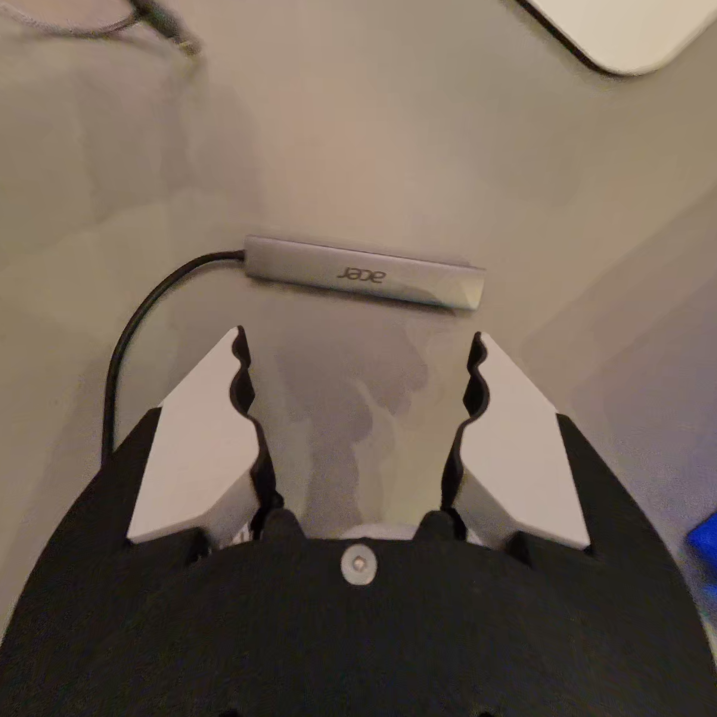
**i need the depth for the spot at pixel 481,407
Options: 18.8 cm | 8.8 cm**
8.8 cm

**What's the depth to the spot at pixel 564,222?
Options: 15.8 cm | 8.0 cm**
15.8 cm

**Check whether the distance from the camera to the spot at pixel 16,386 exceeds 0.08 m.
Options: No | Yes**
Yes

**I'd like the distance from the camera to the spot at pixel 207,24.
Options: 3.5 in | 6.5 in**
6.5 in

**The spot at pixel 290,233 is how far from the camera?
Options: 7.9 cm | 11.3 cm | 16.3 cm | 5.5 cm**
16.3 cm

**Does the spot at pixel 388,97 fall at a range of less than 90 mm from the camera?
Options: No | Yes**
No

